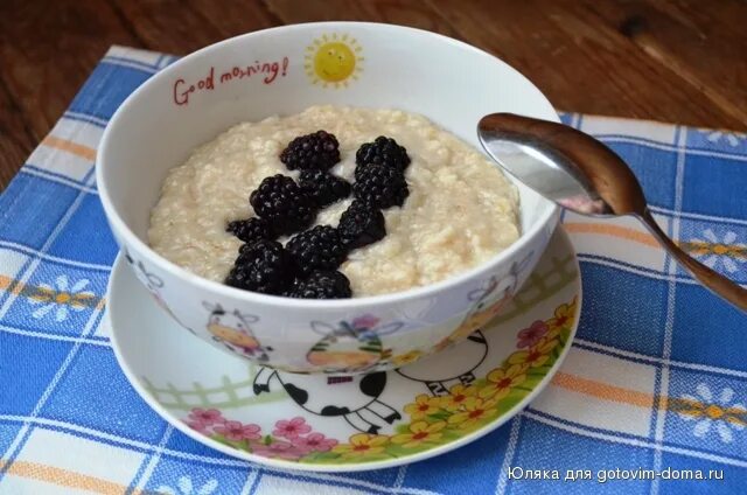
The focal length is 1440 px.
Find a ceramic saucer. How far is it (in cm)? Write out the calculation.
Pixel: (377, 397)
Endpoints: (142, 397), (559, 365)
Apparent size = √((559 - 142)² + (397 - 365)²) = 418 px
Real size ≈ 13.6 cm
Depth = focal length · real size / apparent size = 1440 · 13.6 / 418 = 46.9 cm
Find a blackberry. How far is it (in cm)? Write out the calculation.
Pixel: (263, 269)
Endpoints: (229, 272), (293, 265)
Apparent size = √((293 - 229)² + (272 - 265)²) = 64 px
Real size ≈ 2.0 cm
Depth = focal length · real size / apparent size = 1440 · 2.0 / 64 = 45.0 cm
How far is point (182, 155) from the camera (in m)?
0.531
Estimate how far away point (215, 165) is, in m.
0.521
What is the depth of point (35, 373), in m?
0.490
